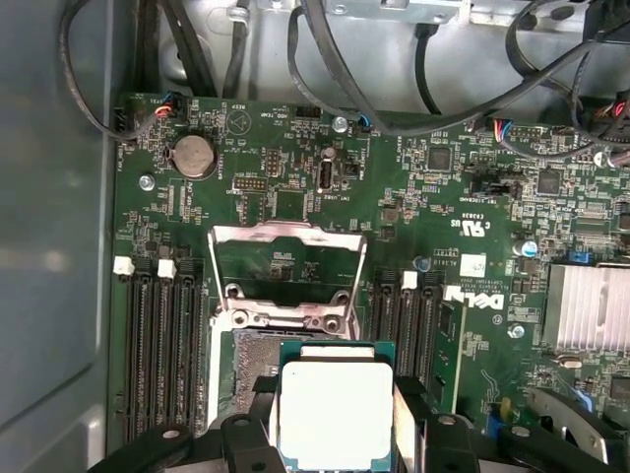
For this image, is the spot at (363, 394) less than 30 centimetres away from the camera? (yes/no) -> yes
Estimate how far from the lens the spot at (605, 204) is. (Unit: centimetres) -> Its depth is about 20 centimetres.
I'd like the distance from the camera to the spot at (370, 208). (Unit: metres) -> 0.20 metres or so.
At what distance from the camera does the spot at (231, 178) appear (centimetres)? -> The depth is 20 centimetres.
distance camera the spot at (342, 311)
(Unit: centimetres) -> 20 centimetres or so.
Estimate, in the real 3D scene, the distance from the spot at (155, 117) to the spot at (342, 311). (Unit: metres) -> Best guess: 0.13 metres.
